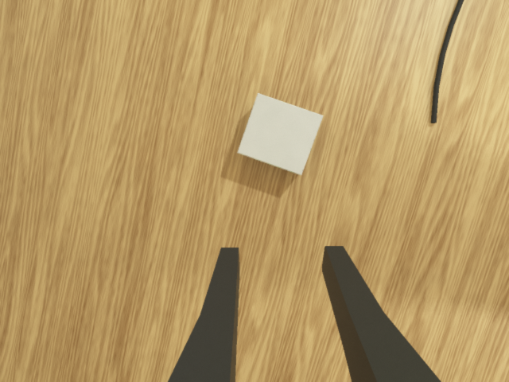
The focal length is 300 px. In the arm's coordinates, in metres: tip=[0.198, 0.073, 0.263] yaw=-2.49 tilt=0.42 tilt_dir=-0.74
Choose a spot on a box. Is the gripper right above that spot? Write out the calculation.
Box: at (280, 134)
Going straight down, the gripper lands at: (277, 199)
Offset right in the image ≈ 0.002 m
Offset up in the image ≈ 0.062 m
Image right, in the arm's axes = (cos(yaw), sin(yaw)) = (cos(-2.49), sin(-2.49)) = (-0.795, -0.606)
Image up, in the arm's axes = (-sin(yaw), cos(yaw)) = (0.606, -0.795)
Move = offset right * image right + offset up * image up = 0.002 * (-0.795, -0.606) + 0.062 * (0.606, -0.795) = (0.036, -0.051) m
Target = tip + move = (0.198, 0.073) + (0.036, -0.051) = (0.234, 0.022) m
Distance to move = sqrt(0.036^2 + (-0.051)^2) = 0.062 m
Lined up (within 0.02 m)? 0.062 >= 0.02, so no
